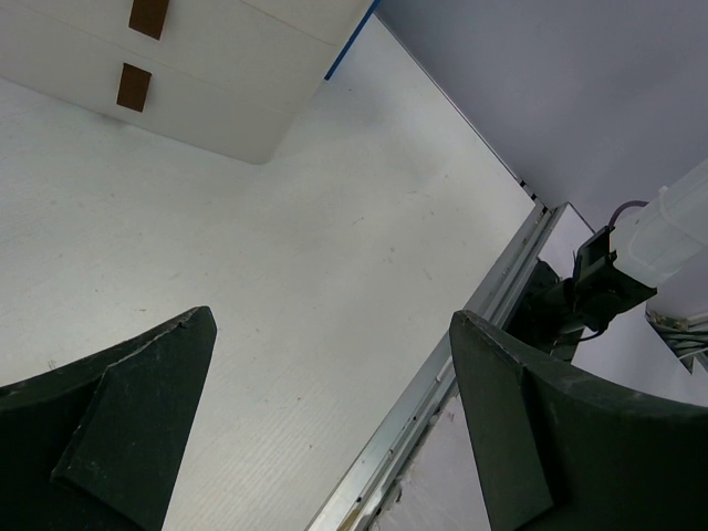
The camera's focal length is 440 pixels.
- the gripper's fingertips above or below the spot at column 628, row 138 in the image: Below
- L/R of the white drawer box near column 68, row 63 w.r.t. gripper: Left
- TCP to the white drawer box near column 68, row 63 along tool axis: 9.6 inches
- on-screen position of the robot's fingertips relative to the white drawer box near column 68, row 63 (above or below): Below
